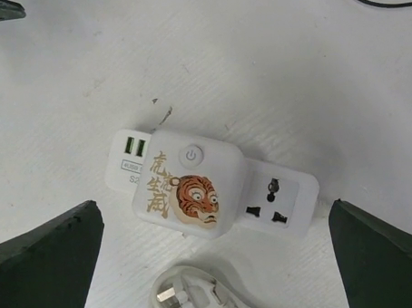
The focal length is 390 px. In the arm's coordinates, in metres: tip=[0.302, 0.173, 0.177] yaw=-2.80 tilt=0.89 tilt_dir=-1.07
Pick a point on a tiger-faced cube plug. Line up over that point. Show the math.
Tiger-faced cube plug: pixel (186, 184)
Going straight down, the gripper lands at: (240, 194)
Gap right in the image ≈ -0.028 m
Gap up in the image ≈ 0.006 m
Image right, in the arm's axes = (cos(yaw), sin(yaw)) = (cos(-2.80), sin(-2.80)) = (-0.942, -0.335)
Image up, in the arm's axes = (-sin(yaw), cos(yaw)) = (0.335, -0.942)
Move = gap right × image right + gap up × image up = -0.028 × (-0.942, -0.335) + 0.006 × (0.335, -0.942) = (0.028, 0.004) m
New position = tip + move = (0.302, 0.173) + (0.028, 0.004) = (0.330, 0.177) m
Distance to move = √(0.028² + 0.004²) = 0.028 m
Already lined up (within 0.02 m)? 0.028 ≥ 0.02, so no
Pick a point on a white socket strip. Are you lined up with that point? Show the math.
White socket strip: pixel (276, 200)
Going straight down, the gripper lands at: (240, 194)
Gap right in the image ≈ 0.018 m
Gap up in the image ≈ -0.007 m
Image right, in the arm's axes = (cos(yaw), sin(yaw)) = (cos(-2.80), sin(-2.80)) = (-0.942, -0.335)
Image up, in the arm's axes = (-sin(yaw), cos(yaw)) = (0.335, -0.942)
Move = gap right × image right + gap up × image up = 0.018 × (-0.942, -0.335) + (-0.007) × (0.335, -0.942) = (-0.019, 0.001) m
New position = tip + move = (0.302, 0.173) + (-0.019, 0.001) = (0.283, 0.174) m
Distance to move = √((-0.019)² + 0.001²) = 0.019 m
Lined up (within 0.02 m)? 0.019 < 0.02, so yes
